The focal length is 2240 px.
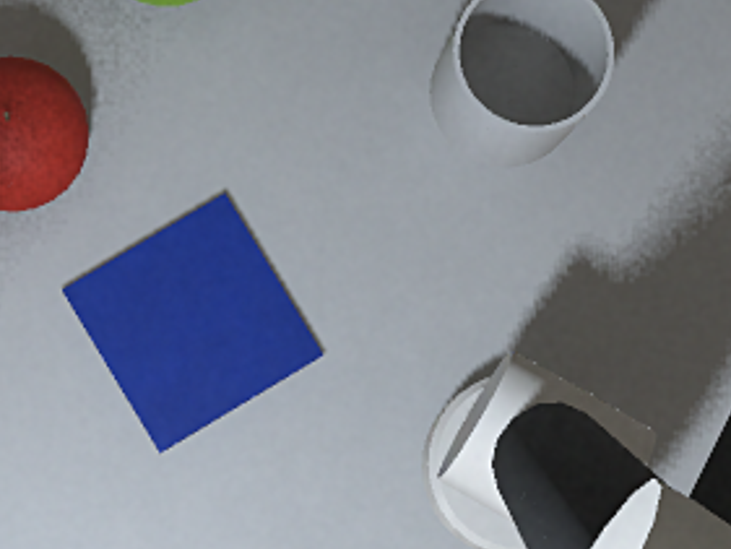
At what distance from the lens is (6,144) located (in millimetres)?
1120

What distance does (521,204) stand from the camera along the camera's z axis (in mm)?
1216

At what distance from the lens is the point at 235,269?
1190mm

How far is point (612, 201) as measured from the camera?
1.221m

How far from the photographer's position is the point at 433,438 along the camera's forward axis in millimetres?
1161
